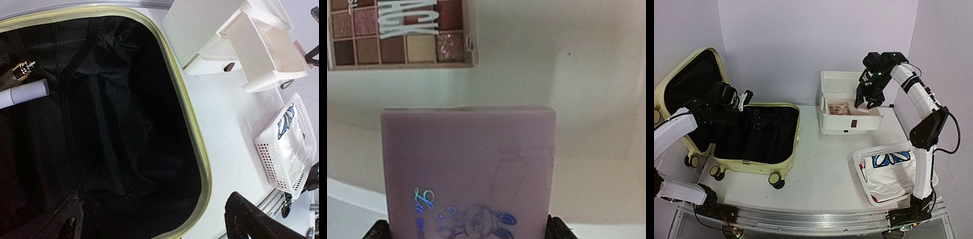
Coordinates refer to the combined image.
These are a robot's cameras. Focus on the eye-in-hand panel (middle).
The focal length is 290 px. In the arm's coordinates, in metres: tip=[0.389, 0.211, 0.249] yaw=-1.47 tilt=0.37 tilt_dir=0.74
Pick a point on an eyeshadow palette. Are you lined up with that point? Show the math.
Eyeshadow palette: at (399, 4)
Where the gripper would land: (468, 233)
Error right in the image ≈ -0.061 m
Error up in the image ≈ 0.092 m
Image right, in the arm's axes = (cos(yaw), sin(yaw)) = (cos(-1.47), sin(-1.47)) = (0.101, -0.995)
Image up, in the arm's axes = (-sin(yaw), cos(yaw)) = (0.995, 0.101)
Move = error right * image right + error up * image up = -0.061 * (0.101, -0.995) + 0.092 * (0.995, 0.101) = (0.085, 0.070) m
Target = tip + move = (0.389, 0.211) + (0.085, 0.070) = (0.474, 0.281) m
Distance to move = sqrt(0.085^2 + 0.070^2) = 0.110 m
Lined up (within 0.02 m)? 0.110 >= 0.02, so no
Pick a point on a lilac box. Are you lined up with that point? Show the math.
Lilac box: at (468, 189)
Where the gripper would land: (468, 233)
Error right in the image ≈ 0.002 m
Error up in the image ≈ 0.024 m
Image right, in the arm's axes = (cos(yaw), sin(yaw)) = (cos(-1.47), sin(-1.47)) = (0.101, -0.995)
Image up, in the arm's axes = (-sin(yaw), cos(yaw)) = (0.995, 0.101)
Move = error right * image right + error up * image up = 0.002 * (0.101, -0.995) + 0.024 * (0.995, 0.101) = (0.024, 0.000) m
Target = tip + move = (0.389, 0.211) + (0.024, 0.000) = (0.413, 0.211) m
Distance to move = sqrt(0.024^2 + 0.000^2) = 0.024 m
Lined up (within 0.02 m)? 0.024 >= 0.02, so no
